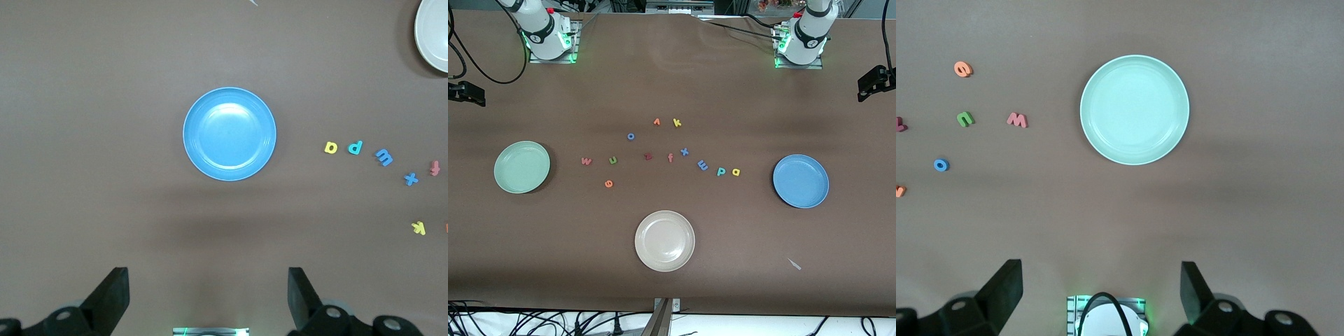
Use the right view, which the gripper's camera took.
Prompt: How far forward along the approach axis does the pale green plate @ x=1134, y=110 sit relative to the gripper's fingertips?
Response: The forward offset of the pale green plate @ x=1134, y=110 from the gripper's fingertips along the approach axis is 36.0 centimetres.

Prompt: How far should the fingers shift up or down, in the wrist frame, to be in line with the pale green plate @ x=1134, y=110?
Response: Aligning the fingers with the pale green plate @ x=1134, y=110, as seen in the wrist camera, takes a vertical move of 12.9 centimetres up.

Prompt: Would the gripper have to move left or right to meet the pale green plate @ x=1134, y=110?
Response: With respect to the fingers, the pale green plate @ x=1134, y=110 is located on the right.

